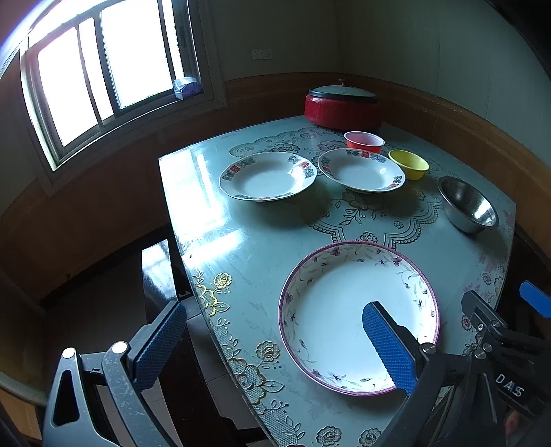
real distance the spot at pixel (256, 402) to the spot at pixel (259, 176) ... 17.3 inches
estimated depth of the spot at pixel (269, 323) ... 9.8 inches
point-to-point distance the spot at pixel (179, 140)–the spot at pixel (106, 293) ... 47.5 inches
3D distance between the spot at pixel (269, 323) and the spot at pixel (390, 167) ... 17.2 inches
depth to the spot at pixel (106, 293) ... 45.8 inches
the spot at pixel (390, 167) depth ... 17.1 inches
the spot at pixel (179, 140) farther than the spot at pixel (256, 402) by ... 39.4 inches
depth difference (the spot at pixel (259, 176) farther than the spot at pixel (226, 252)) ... 5.8 inches
